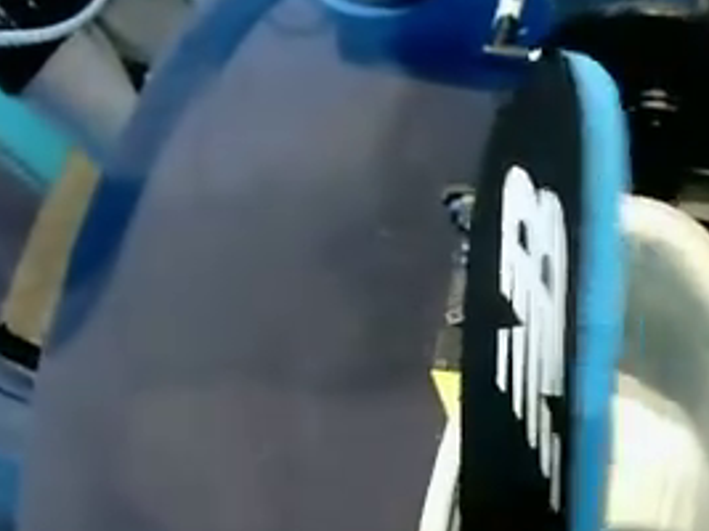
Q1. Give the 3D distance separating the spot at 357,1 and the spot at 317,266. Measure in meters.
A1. 0.159

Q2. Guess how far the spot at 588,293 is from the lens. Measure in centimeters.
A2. 8.1

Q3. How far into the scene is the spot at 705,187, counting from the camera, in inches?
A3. 6.0

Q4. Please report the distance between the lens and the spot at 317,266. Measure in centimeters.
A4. 28.8

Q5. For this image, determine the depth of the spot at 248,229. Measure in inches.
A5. 12.8

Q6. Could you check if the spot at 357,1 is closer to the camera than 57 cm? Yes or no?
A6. Yes

